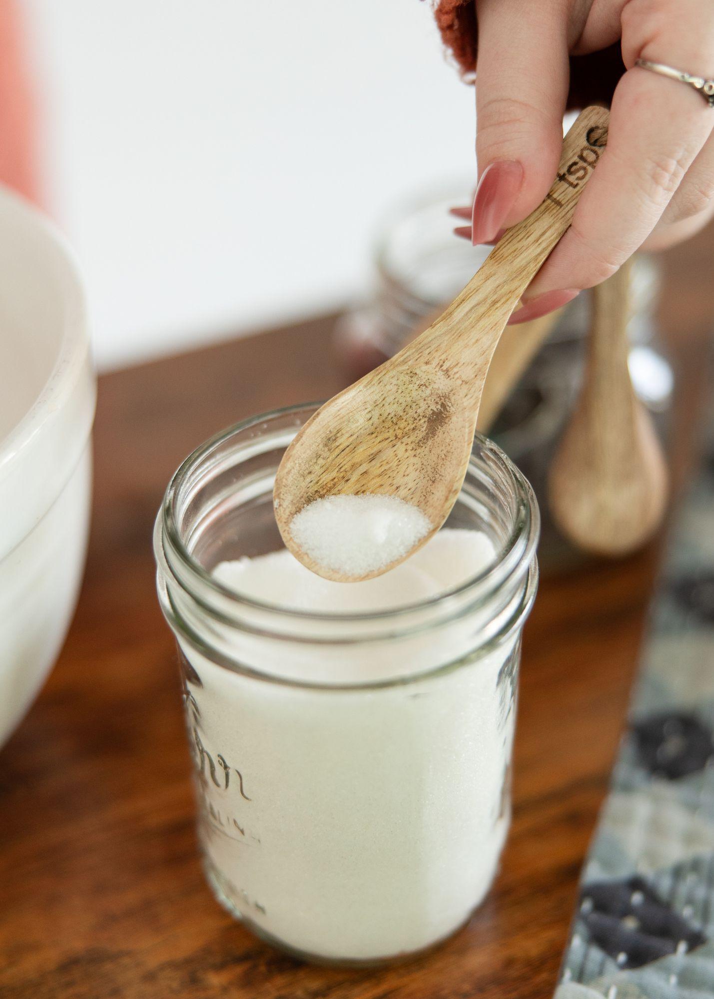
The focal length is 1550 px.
the glass mason jar located at column 343, row 714 width: 6 cm
the jar rim located at column 211, row 585 maximum length: 7 cm
depth of the second wooden spoon located at column 609, row 442: 38 cm
